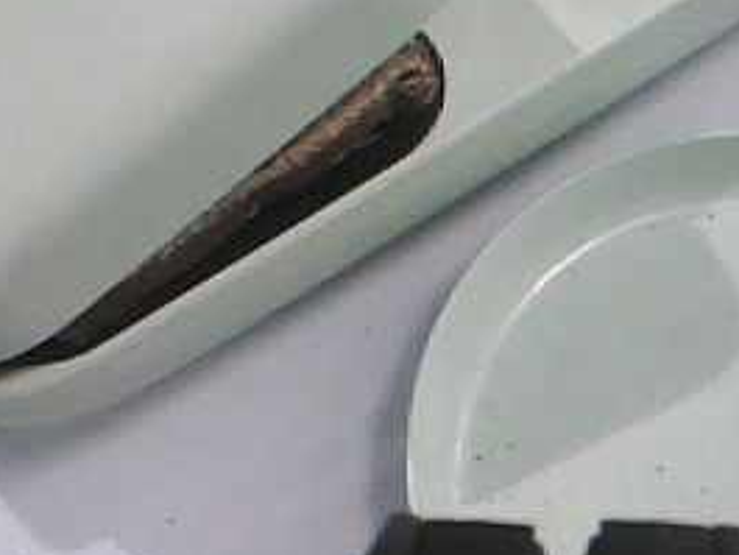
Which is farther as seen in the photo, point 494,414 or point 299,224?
point 494,414

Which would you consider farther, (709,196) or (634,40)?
(709,196)

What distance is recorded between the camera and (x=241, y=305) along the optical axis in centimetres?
35.7

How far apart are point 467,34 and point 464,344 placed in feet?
0.271

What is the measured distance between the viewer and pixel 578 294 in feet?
1.254

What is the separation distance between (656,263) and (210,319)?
4.91 inches

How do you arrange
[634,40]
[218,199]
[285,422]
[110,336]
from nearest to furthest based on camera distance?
[218,199] → [110,336] → [634,40] → [285,422]

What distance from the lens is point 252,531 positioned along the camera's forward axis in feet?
1.227

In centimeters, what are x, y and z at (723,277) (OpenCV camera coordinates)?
(9.9, 0.0, 37.8)

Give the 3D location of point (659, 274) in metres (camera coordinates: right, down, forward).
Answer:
(0.081, -0.001, 0.381)

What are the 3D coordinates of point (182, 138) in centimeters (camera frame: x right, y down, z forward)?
(-3.9, -2.9, 29.9)

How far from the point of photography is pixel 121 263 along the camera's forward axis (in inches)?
12.37

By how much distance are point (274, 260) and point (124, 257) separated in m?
0.044

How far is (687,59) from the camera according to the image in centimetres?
41.8

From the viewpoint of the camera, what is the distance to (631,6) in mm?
361

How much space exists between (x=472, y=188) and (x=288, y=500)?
0.323 feet

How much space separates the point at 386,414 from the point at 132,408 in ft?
0.233

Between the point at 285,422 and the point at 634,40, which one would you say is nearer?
the point at 634,40

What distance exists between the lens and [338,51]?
30.2 cm

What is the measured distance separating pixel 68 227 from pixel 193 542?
0.112 metres

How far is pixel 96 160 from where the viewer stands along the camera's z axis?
0.297 m

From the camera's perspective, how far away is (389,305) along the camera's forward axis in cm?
39.7

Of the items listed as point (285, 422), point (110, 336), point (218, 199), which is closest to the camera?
point (218, 199)
